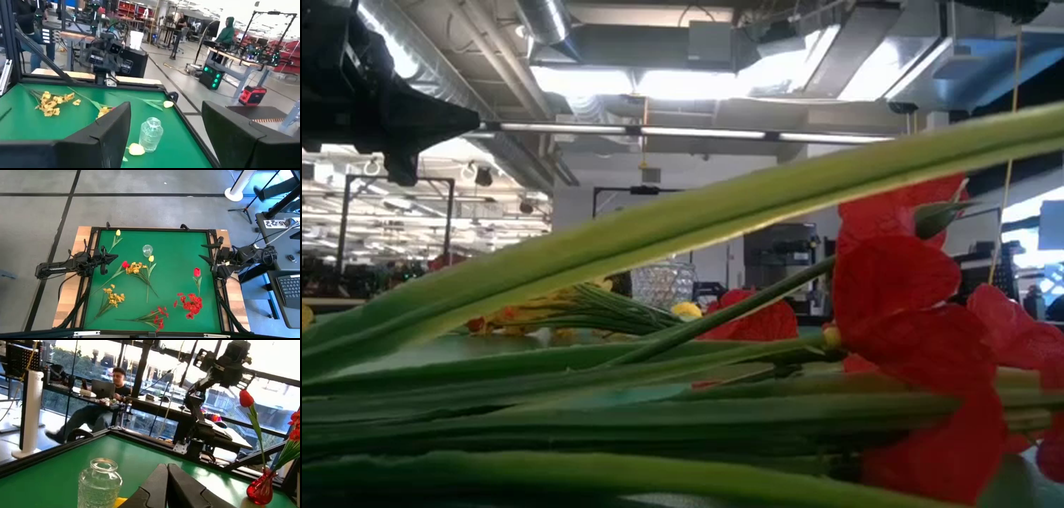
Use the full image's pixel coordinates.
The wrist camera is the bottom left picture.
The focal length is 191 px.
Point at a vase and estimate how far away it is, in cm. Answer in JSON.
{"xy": [99, 483], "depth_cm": 32.2}
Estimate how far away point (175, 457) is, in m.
0.776
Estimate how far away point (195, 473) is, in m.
0.662
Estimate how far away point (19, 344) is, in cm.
210.9
